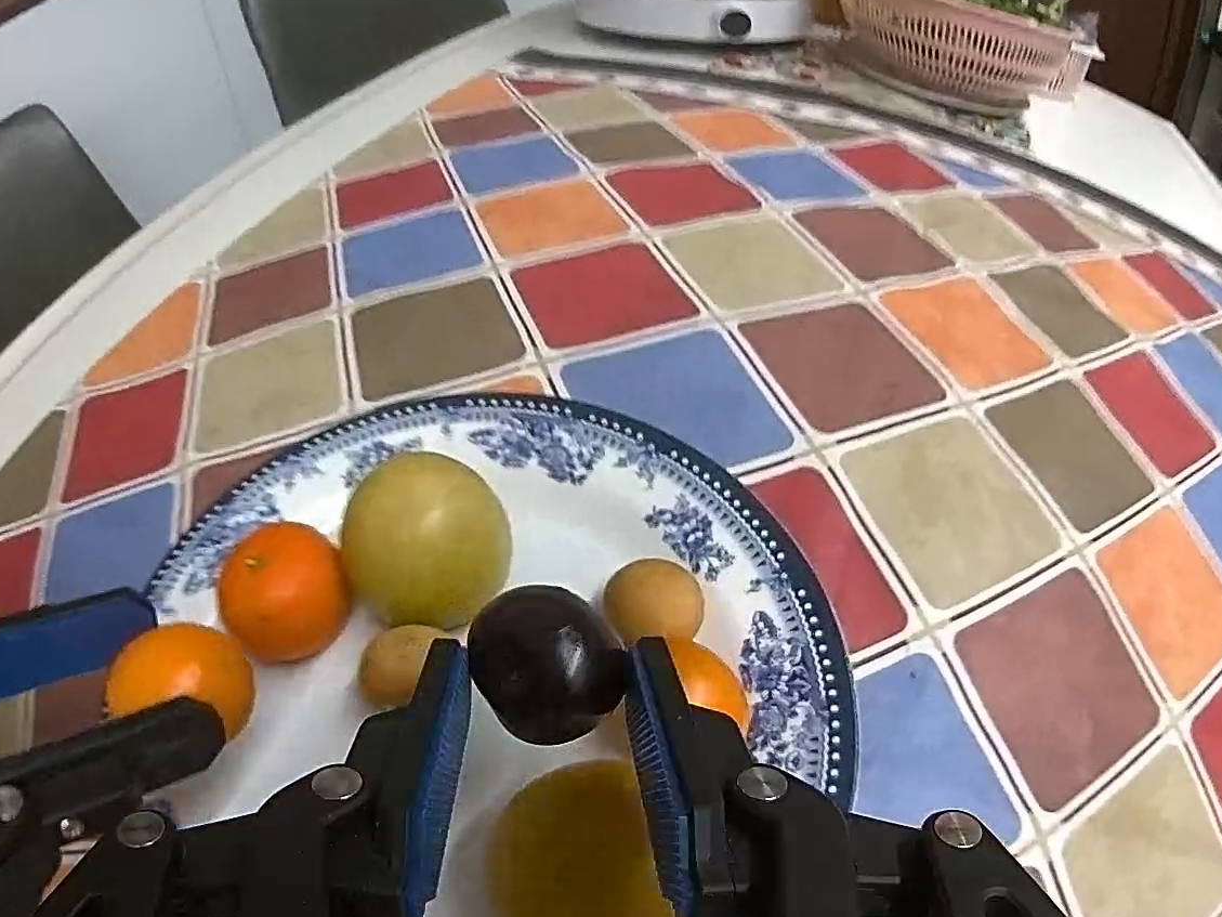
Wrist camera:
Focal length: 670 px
To reach the dark purple round fruit located at 546,677, does the checked cloth located at 916,384 need to go left or right, judging by the image? Answer in JSON. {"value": "left"}
Within the camera frame, is the checked cloth located at 916,384 situated up or down from the yellow fruit located at 585,864? Answer in JSON. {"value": "up"}
Is the checked cloth located at 916,384 to the left or right of the yellow fruit located at 585,864 in the image? Answer in JSON. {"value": "right"}
To be at the yellow fruit located at 585,864, must the checked cloth located at 916,384 go farther from the camera or closer to it? Answer in JSON. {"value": "closer"}
to bring the dark purple round fruit located at 546,677 to the checked cloth located at 916,384, closer to camera or farther from camera? Answer in JSON. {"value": "farther"}
Looking at the gripper camera image, is the dark purple round fruit located at 546,677 narrower than 0.053 m? Answer in JSON. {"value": true}
